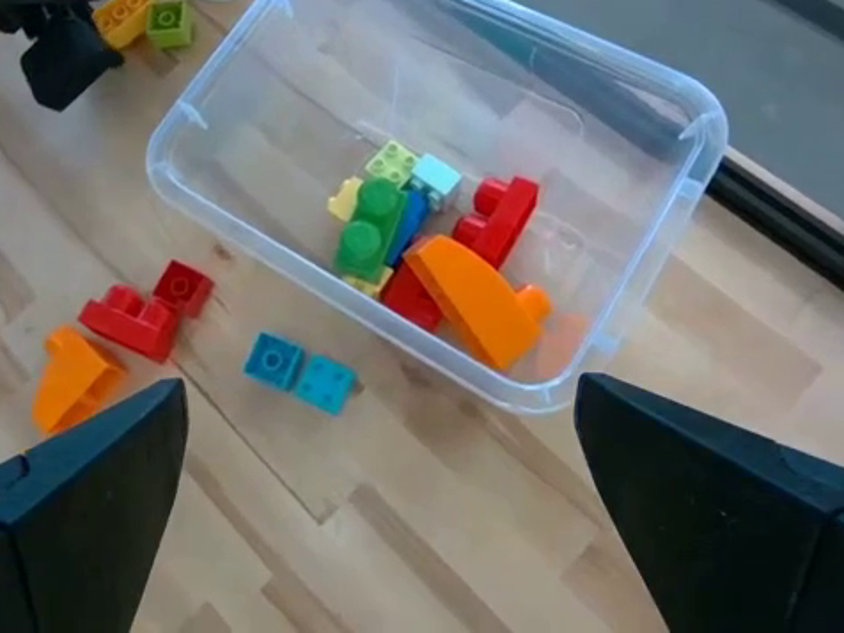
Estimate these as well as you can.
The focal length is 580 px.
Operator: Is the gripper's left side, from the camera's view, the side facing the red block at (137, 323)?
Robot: yes
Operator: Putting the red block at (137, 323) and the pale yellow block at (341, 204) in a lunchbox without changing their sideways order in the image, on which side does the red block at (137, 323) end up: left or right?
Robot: left
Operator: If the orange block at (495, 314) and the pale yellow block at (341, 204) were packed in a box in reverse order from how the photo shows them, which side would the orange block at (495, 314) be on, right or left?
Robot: left
